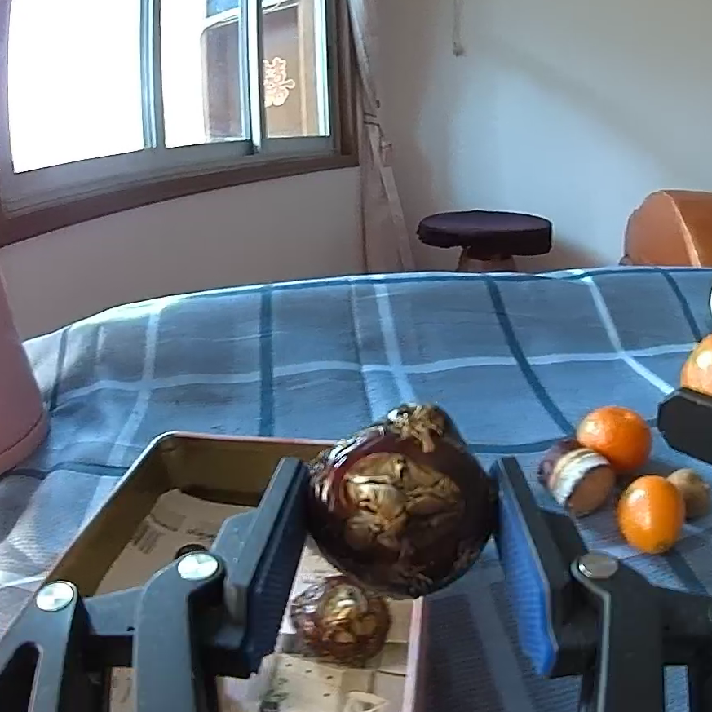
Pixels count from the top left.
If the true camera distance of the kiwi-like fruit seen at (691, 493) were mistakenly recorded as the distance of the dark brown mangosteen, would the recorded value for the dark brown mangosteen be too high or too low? too high
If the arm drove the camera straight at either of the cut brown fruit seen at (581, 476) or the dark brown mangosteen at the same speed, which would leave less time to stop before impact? the dark brown mangosteen
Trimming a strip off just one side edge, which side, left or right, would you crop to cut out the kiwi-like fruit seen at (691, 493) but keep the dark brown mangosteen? right
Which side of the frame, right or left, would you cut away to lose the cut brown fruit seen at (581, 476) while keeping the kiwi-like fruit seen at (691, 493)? left
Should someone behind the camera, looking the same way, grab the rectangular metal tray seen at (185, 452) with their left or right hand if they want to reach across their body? right
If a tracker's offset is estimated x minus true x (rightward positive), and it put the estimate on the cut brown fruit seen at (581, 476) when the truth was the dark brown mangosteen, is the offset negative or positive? positive
